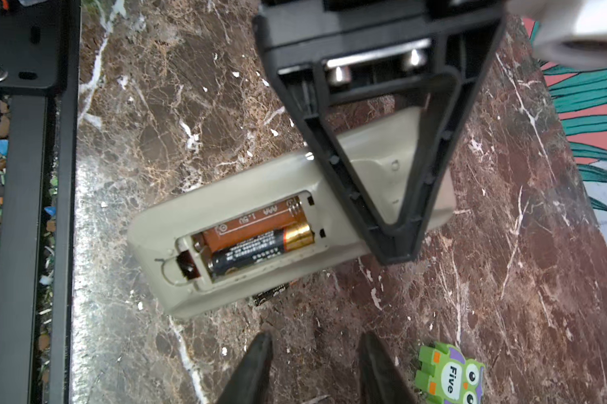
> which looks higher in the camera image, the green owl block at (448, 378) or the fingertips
the fingertips
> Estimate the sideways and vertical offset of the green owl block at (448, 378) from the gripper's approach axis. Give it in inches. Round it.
5 in right, 7 in down
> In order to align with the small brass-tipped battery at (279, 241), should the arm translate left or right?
left
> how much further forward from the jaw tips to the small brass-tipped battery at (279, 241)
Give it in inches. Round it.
about 1 in
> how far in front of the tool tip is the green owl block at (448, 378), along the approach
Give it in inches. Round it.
about 4 in
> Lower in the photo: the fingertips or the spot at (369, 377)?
the spot at (369, 377)
